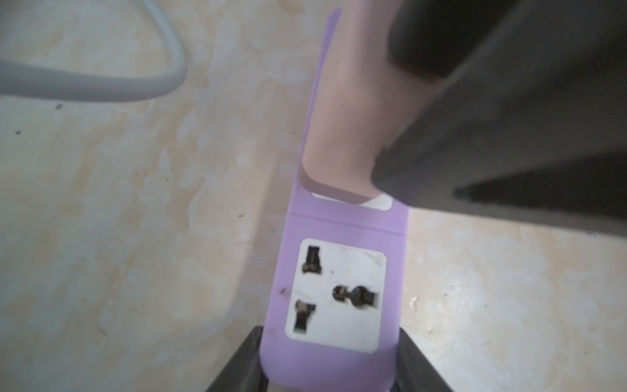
Input: The short lilac power strip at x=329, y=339 sideways from the fingers: how far? [mm]
Output: 4 right
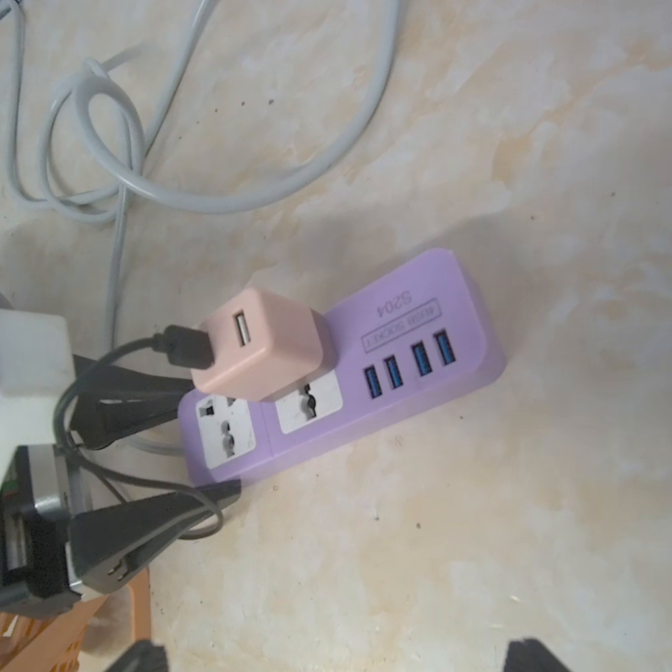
Input: The power strip sideways from the fingers: how far? [mm]
Output: 28 right
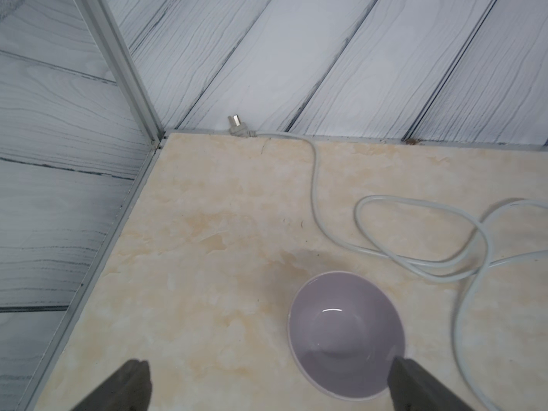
Input: The lilac bowl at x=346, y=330 sideways from the fingers: how far? [mm]
Output: 102 right
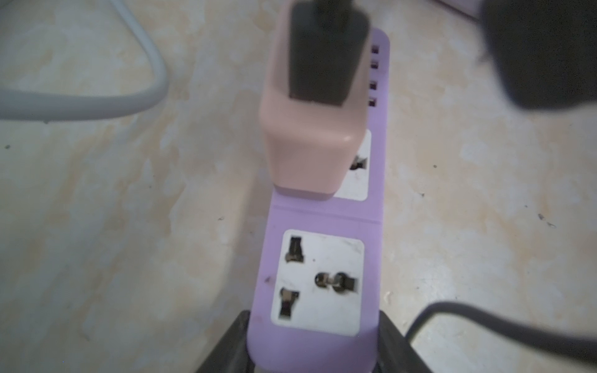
Input: The short lilac power strip sideways from the fingers: how far? [mm]
Output: 4 left
